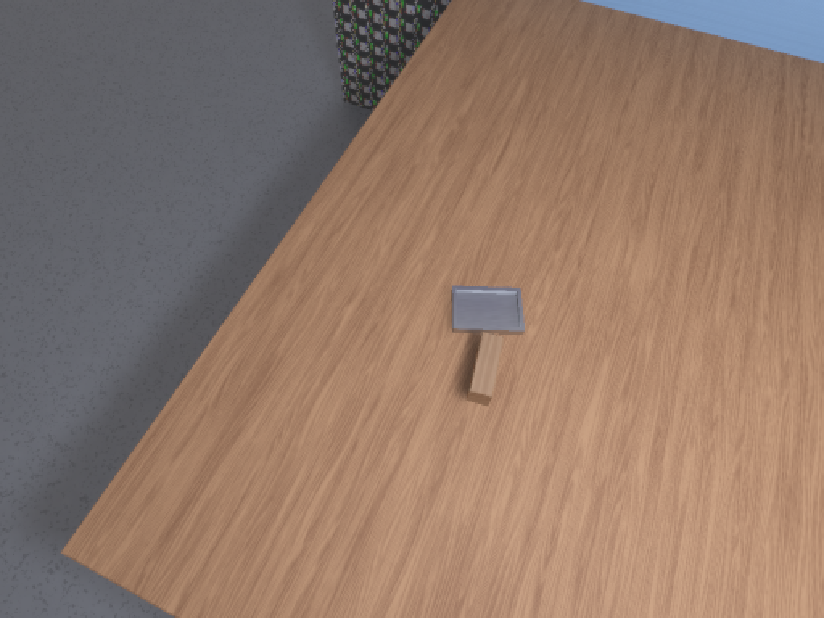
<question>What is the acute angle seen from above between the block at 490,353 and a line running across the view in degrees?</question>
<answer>75</answer>
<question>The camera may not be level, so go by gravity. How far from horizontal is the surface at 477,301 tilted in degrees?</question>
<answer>1</answer>
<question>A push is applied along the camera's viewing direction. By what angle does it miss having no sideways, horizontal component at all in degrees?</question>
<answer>29</answer>
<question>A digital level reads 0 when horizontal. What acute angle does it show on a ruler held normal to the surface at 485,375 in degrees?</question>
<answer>90</answer>
